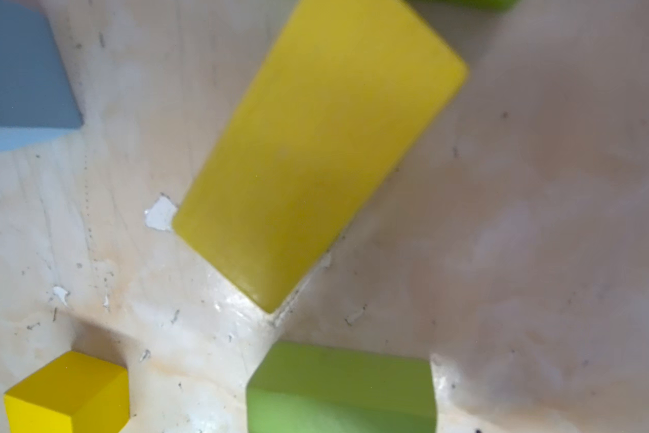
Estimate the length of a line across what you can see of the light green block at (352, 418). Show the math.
True span ≈ 4.9 cm
Endpoints: (247, 404), (435, 429)
Span in the image = √((435 − 247)² + (429 − 404)²) = 190 px
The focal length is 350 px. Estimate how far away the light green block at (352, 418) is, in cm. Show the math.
Distance = focal length × true span ÷ span in the image = 350 × 4.9 ÷ 190 = 9.0 cm
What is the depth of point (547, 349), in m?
0.098
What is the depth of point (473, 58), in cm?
8.1
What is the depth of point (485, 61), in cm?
8.0
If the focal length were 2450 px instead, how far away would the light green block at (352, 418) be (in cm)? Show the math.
Distance = focal length × true span ÷ span in the image = 2450 × 4.9 ÷ 190 = 63.2 cm
